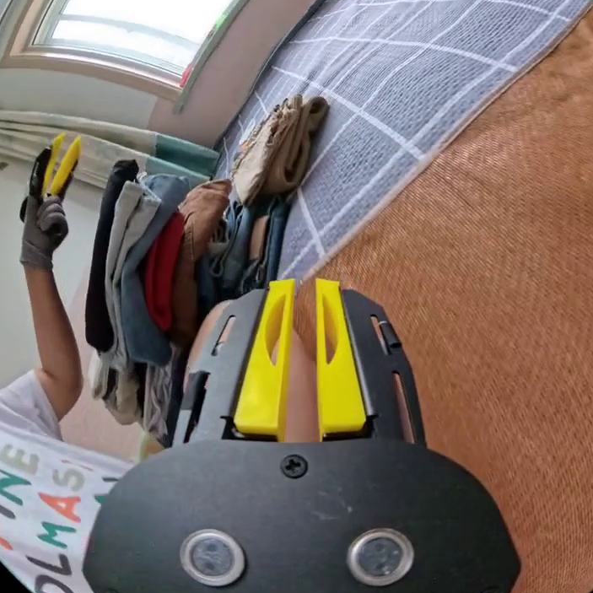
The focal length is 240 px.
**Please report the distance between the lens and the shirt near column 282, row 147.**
21.3 in

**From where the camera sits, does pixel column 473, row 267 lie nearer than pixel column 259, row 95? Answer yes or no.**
Yes

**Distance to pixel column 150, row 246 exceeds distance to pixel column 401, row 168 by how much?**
3.8 in

